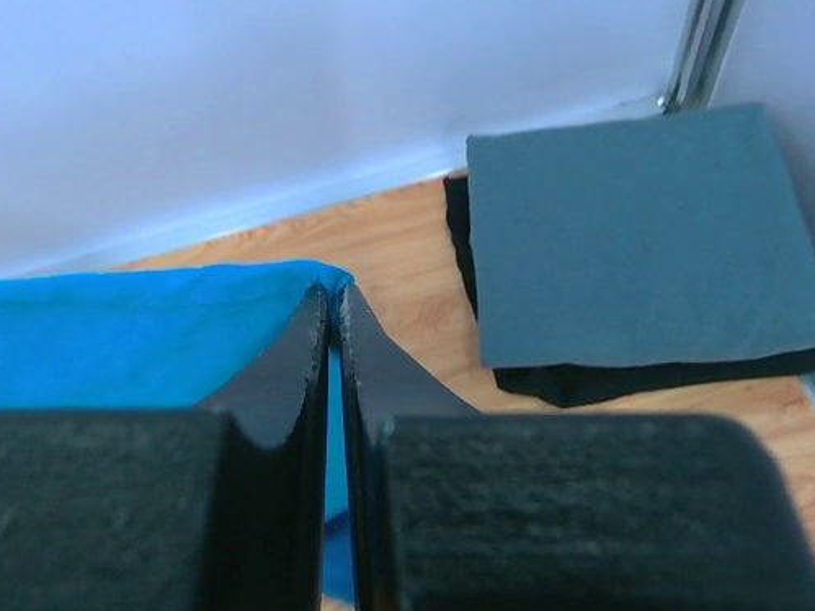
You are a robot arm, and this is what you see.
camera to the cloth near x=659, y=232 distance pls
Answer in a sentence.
The cloth near x=659, y=232 sits about 456 mm away.
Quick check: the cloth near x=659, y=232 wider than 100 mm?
yes
